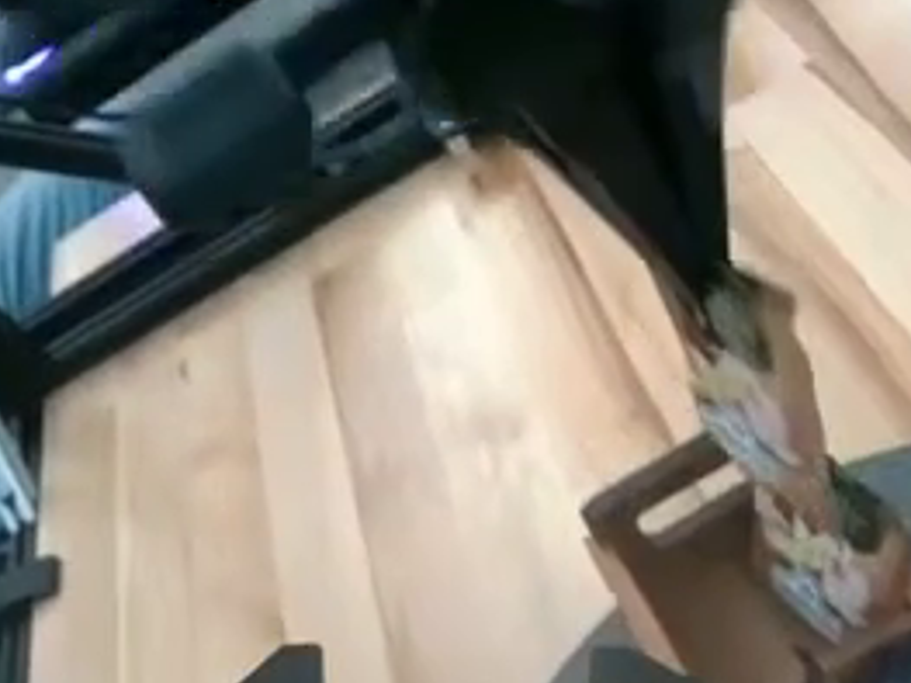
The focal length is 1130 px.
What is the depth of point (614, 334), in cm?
49.3
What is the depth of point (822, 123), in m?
0.502
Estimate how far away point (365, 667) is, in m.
0.457
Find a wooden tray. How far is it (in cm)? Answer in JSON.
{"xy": [718, 629], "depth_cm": 37.5}
